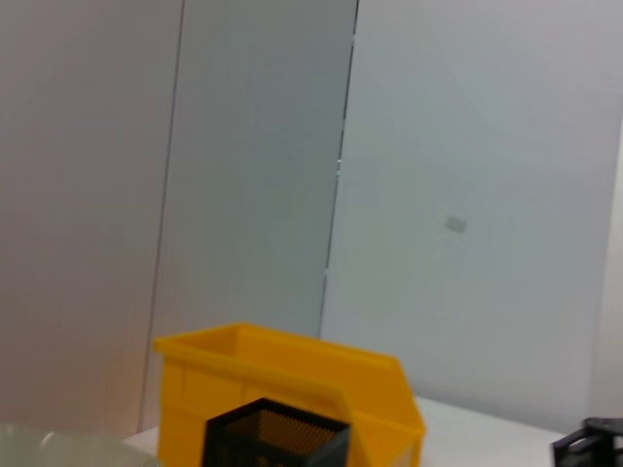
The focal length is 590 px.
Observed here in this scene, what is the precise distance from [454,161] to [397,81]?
15.9cm

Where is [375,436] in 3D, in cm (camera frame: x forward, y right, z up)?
(57.0, 6.7, -19.2)

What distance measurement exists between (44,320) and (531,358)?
67.4 cm

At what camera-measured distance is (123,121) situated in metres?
0.546

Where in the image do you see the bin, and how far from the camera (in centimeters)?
[292,389], 46.5 centimeters

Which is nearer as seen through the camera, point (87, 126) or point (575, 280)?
point (87, 126)

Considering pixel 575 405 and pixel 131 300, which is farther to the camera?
pixel 575 405

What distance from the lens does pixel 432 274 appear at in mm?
933

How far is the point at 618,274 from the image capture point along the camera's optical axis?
4.285 feet

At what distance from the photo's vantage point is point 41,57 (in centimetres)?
46.4

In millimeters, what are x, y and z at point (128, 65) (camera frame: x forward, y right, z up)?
(544, -160, 155)

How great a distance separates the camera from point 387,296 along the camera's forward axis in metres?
0.961

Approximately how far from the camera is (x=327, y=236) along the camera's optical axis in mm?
983

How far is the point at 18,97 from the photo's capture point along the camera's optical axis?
1.480ft

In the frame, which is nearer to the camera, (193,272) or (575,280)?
(193,272)

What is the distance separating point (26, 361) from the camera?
1.603 feet

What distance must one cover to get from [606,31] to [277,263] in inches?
22.28

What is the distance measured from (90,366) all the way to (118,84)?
258 mm
